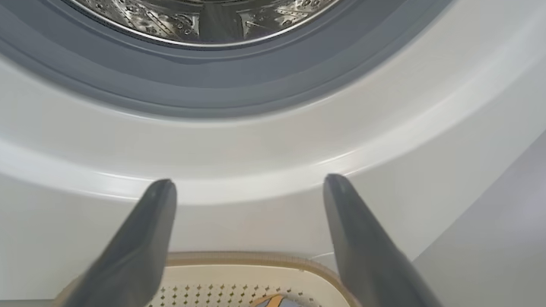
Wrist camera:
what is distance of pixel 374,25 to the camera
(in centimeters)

23.2 centimeters

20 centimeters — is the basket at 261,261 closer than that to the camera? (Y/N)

N

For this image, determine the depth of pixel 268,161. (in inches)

11.8 inches

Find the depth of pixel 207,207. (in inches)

12.1 inches

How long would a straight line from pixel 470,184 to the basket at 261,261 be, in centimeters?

20.7 centimeters

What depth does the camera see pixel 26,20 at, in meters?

0.192 meters

